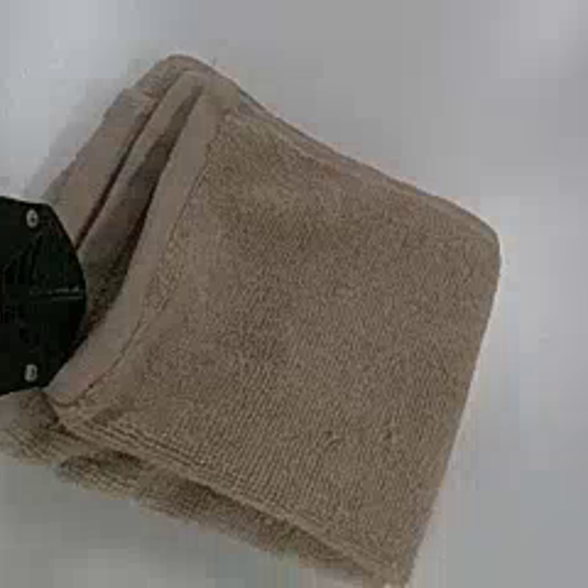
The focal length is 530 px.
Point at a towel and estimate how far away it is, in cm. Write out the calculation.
Position in the image: (248, 405)
Opposite edges: (178, 516), (320, 145)
Span in pixels = sqrt((320 - 178)**2 + (516 - 145)**2) = 397 px
Actual span ~ 17.4 cm
Depth = focal length * actual span / span in pixels = 530 * 17.4 / 397 = 23.2 cm
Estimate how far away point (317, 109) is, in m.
0.307
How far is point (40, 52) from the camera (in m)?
0.263
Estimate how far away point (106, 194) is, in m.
0.230
